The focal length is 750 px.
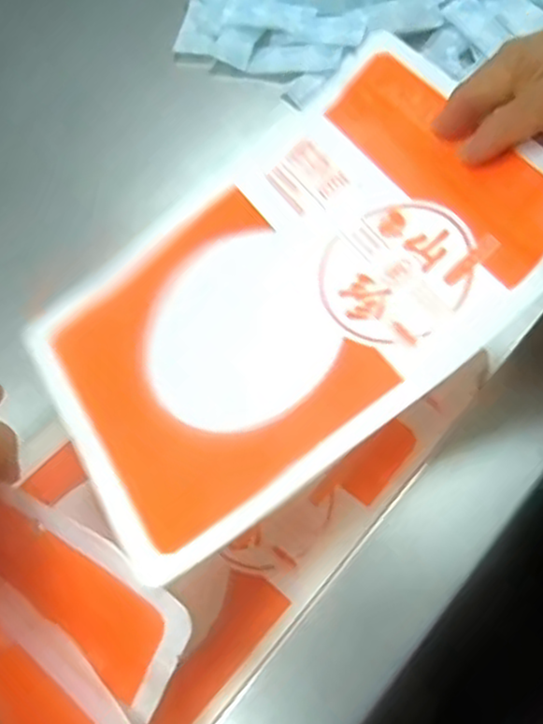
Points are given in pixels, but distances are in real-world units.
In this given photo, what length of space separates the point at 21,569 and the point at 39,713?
2.35 inches

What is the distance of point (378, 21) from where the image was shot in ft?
1.696

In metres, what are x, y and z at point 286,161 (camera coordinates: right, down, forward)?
(0.008, -0.102, 0.377)

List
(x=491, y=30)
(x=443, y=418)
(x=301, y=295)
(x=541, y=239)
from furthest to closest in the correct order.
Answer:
(x=491, y=30) > (x=443, y=418) > (x=301, y=295) > (x=541, y=239)

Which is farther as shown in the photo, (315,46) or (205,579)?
(315,46)

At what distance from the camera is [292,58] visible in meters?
0.527

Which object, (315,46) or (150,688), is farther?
(315,46)

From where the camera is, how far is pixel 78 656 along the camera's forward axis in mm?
325

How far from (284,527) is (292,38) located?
13.80 inches

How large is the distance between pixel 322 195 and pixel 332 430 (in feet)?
0.393

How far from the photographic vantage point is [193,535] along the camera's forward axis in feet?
1.032

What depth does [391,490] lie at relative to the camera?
37.5 centimetres

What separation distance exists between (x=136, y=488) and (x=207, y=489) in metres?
0.033

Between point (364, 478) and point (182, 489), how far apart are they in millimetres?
100

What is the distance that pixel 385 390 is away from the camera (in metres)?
0.316

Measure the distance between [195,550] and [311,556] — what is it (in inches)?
3.12

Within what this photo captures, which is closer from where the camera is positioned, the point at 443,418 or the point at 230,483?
the point at 230,483

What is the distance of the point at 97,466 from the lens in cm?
34.7

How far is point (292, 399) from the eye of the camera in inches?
12.96

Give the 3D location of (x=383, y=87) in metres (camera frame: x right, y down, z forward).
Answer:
(0.057, -0.139, 0.369)

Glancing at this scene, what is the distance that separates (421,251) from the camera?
0.334 m

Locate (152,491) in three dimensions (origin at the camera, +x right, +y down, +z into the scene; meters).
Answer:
(-0.051, 0.056, 0.329)

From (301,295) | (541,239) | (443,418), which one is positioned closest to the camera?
(541,239)
